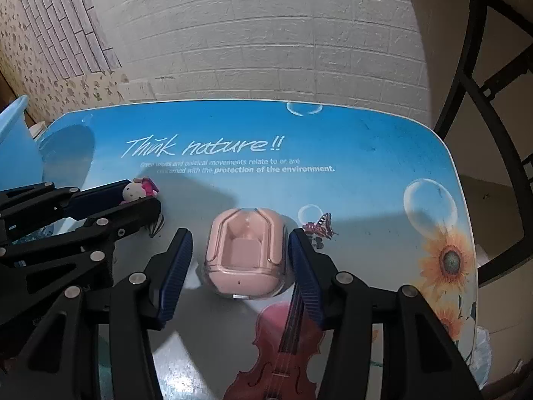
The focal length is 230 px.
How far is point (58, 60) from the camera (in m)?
0.794
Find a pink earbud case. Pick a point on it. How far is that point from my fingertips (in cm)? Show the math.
Where the fingertips would meet: at (241, 236), depth ≈ 12.9 cm
Pink earbud case: at (244, 258), depth ≈ 10.2 cm
Ahead = object depth - fingertip depth = 10.2 - 12.9 = -2.7 cm
Right of the fingertips ≈ 0.1 cm
Down from the fingertips ≈ 0.3 cm
Total distance = sqrt(ahead^2 + right^2 + down^2) = sqrt((-2.7)^2 + 0.1^2 + 0.3^2) = 2.7 cm
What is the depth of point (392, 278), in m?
0.099
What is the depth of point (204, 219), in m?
0.147
